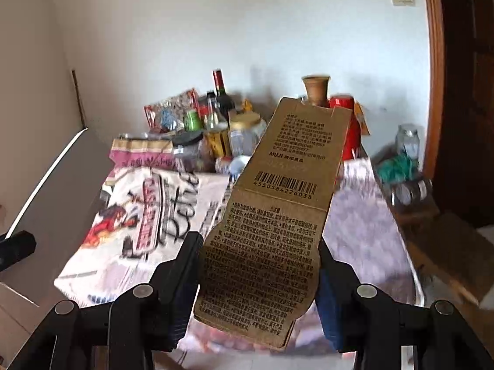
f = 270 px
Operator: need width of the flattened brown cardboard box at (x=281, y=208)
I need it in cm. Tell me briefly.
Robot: Width-wise, the flattened brown cardboard box at (x=281, y=208) comes in at 4.2 cm.
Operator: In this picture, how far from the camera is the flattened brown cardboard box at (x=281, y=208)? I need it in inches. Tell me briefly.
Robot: The depth of the flattened brown cardboard box at (x=281, y=208) is 4.4 in.
